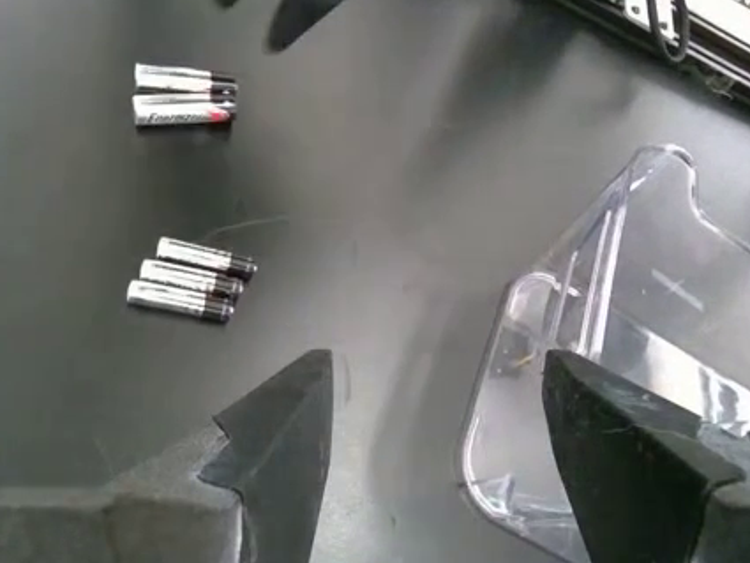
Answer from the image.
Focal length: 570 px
**Is the copper-tipped battery at pixel column 180, row 276 less than 300 millimetres from where the fingers end? (yes/no)**
Yes.

